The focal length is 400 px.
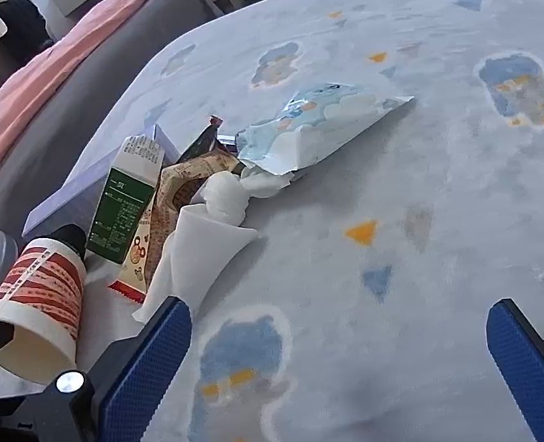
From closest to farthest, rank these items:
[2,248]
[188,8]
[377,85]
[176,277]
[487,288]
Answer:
1. [487,288]
2. [176,277]
3. [377,85]
4. [2,248]
5. [188,8]

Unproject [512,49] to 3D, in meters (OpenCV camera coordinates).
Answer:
(0.171, -0.124, 0.228)

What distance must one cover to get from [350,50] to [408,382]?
0.28m

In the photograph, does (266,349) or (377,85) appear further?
(377,85)

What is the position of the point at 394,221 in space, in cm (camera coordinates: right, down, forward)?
(6.0, 0.1, 18.9)

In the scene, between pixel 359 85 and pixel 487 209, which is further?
pixel 359 85

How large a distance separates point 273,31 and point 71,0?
8.620 ft

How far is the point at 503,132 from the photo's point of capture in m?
0.19

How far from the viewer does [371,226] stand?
0.637 feet

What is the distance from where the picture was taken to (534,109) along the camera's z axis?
0.19 meters

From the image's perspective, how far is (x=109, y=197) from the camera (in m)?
0.23

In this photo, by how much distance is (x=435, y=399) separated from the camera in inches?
5.07

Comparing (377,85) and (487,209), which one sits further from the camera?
(377,85)

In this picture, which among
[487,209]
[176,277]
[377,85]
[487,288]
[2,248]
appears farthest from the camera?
[2,248]

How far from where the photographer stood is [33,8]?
5.632ft

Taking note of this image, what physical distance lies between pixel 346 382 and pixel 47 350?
18.1 cm

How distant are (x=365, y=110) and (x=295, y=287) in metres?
0.11

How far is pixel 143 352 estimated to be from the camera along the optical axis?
0.296 ft

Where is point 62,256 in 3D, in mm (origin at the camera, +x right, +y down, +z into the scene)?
(-148, 26, 249)

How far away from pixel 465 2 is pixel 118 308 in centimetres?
38.9

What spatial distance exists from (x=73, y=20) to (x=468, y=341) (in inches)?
121.34

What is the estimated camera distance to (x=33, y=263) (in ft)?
0.75

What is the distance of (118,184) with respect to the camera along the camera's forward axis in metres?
0.22
